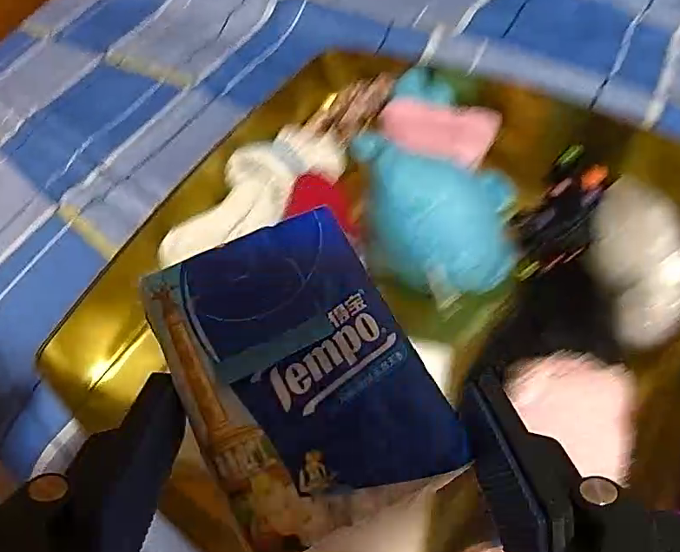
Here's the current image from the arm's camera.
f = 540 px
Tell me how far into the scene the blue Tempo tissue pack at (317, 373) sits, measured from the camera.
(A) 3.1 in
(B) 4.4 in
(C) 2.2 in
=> B
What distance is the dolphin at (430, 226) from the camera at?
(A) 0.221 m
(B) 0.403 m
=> A
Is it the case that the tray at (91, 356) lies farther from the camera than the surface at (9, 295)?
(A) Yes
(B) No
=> B
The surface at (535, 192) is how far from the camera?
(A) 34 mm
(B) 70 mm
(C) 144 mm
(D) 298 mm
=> D
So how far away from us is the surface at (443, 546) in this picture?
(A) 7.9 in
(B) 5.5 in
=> A
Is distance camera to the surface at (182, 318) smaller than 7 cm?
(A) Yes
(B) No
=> B
